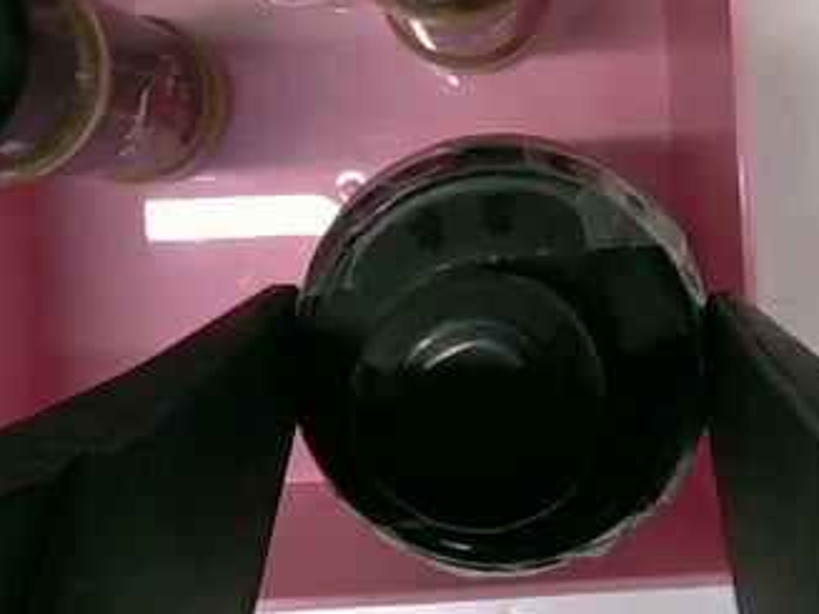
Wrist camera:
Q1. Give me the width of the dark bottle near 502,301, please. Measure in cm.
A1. 5.1 cm

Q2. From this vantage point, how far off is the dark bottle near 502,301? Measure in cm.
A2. 11.5 cm

